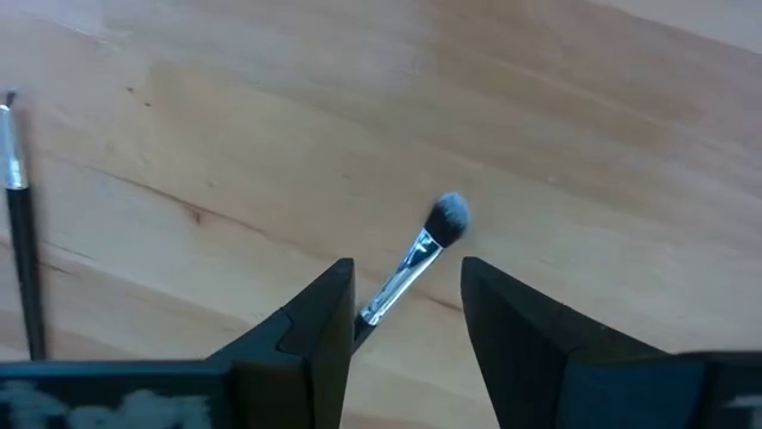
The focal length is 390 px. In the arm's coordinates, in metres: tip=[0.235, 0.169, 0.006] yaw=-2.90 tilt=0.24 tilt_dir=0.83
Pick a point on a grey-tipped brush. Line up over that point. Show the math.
Grey-tipped brush: pixel (419, 257)
Where the gripper would land: (422, 244)
Error right in the image ≈ -0.001 m
Error up in the image ≈ -0.005 m
Image right, in the arm's axes = (cos(yaw), sin(yaw)) = (cos(-2.90), sin(-2.90)) = (-0.971, -0.239)
Image up, in the arm's axes = (-sin(yaw), cos(yaw)) = (0.239, -0.971)
Move = error right × image right + error up × image up = -0.001 × (-0.971, -0.239) + (-0.005) × (0.239, -0.971) = (0.000, 0.005) m
Target = tip + move = (0.235, 0.169) + (0.000, 0.005) = (0.235, 0.174) m
Length of the move = √(0.000² + 0.005²) = 0.005 m
Lined up before the move (within 0.02 m)? 0.005 < 0.02, so yes
